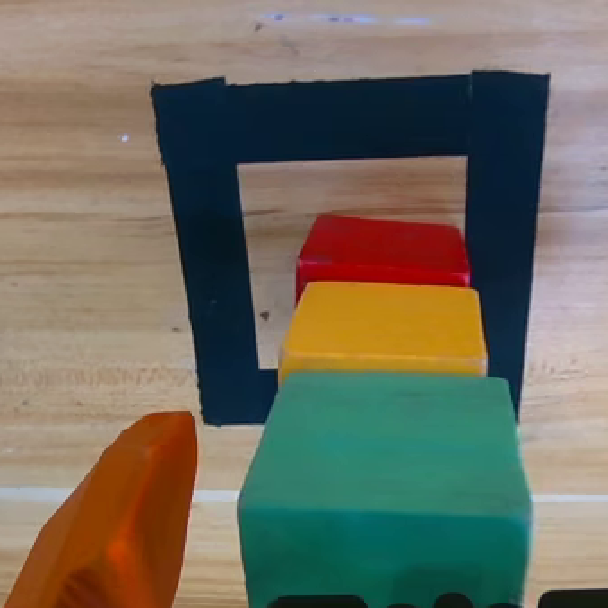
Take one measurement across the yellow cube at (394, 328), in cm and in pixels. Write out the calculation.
Real span ≈ 4.0 cm
Edges: (287, 333), (481, 324)
Span in pixels = √((481 − 287)² + (333 − 324)²) = 194 px
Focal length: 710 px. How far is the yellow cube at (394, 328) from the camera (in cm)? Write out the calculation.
Distance = focal length × real span / span in pixels = 710 × 4.0 / 194 = 14.6 cm
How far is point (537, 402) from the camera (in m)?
0.22
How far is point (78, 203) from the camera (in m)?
0.20
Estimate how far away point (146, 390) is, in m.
0.23
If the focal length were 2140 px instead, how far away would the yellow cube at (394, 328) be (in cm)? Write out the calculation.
Distance = focal length × real span / span in pixels = 2140 × 4.0 / 194 = 44.1 cm
